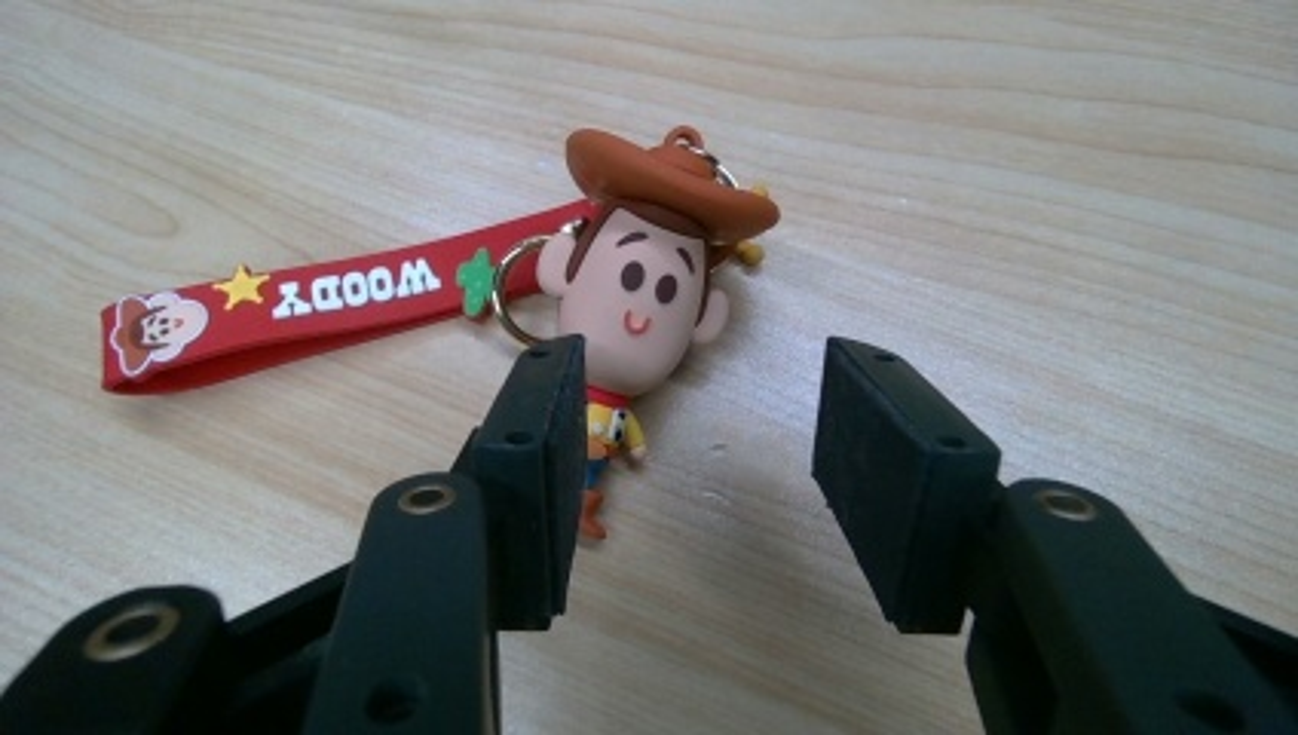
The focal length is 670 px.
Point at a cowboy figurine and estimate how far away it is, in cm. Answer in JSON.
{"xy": [622, 271], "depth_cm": 9.9}
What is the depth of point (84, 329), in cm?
14.3
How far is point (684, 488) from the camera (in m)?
0.126
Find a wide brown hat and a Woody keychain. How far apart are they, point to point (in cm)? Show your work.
Wide brown hat: at (675, 176), depth: about 9.9 cm
Woody keychain: at (665, 222), depth: about 10.1 cm
Offset across the image: about 0.6 cm
Depth offset = 10.1 - 9.9 = 0.2 cm
Straight-line distance = sqrt(offset across the image^2 + depth offset^2) = sqrt(0.6^2 + 0.2^2) = 0.6 cm
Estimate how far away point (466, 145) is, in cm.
15.9
